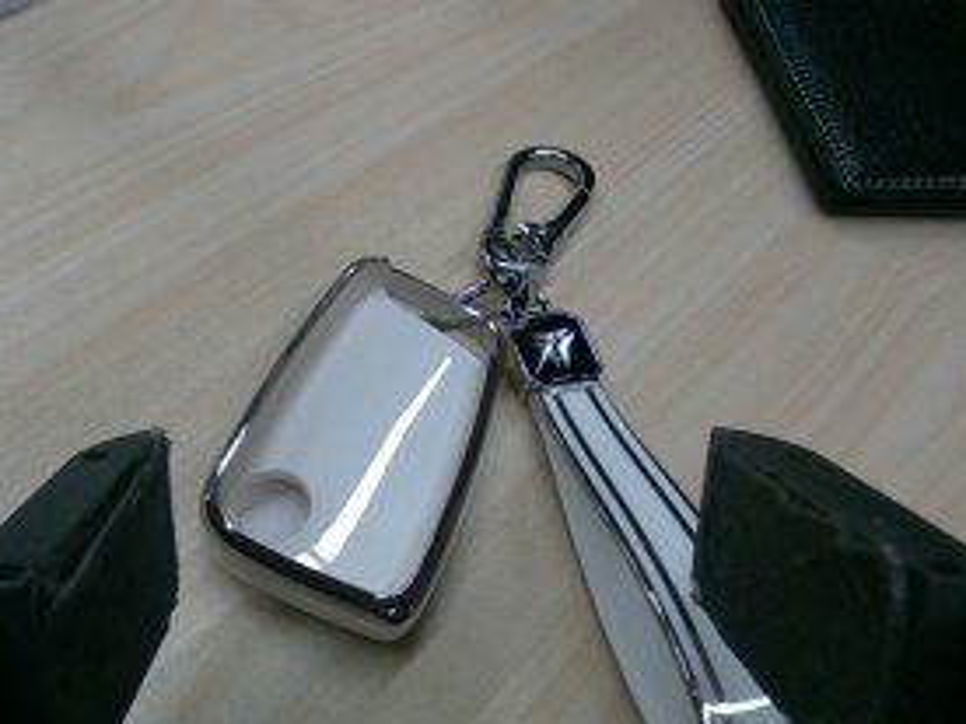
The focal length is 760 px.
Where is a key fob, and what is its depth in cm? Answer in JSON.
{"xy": [334, 494], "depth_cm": 12.5}
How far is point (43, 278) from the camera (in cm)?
15.7
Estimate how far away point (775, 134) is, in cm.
20.5
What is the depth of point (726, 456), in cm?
8.8
